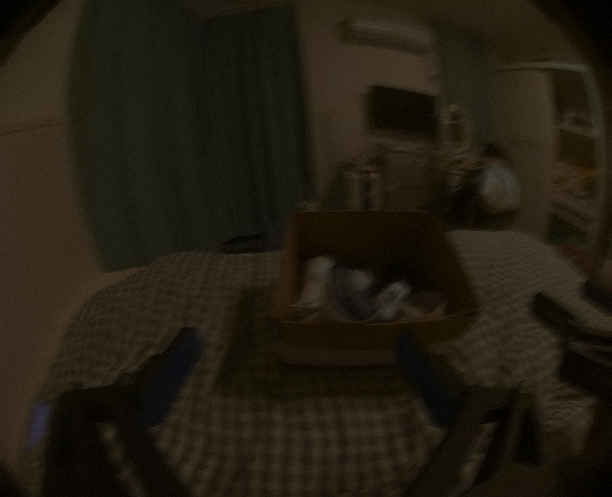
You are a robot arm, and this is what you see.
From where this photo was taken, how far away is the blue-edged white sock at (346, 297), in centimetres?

20.1cm

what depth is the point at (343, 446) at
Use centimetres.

16.9cm

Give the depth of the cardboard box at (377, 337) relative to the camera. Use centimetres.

20.2cm

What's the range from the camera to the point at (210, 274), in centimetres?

37.7cm

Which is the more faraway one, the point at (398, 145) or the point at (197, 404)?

the point at (398, 145)

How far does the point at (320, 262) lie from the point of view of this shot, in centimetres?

34.5cm

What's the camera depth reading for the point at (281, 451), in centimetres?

16.3cm

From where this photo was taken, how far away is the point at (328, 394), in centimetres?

22.6cm

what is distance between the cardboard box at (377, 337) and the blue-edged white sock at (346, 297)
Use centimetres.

5.1cm

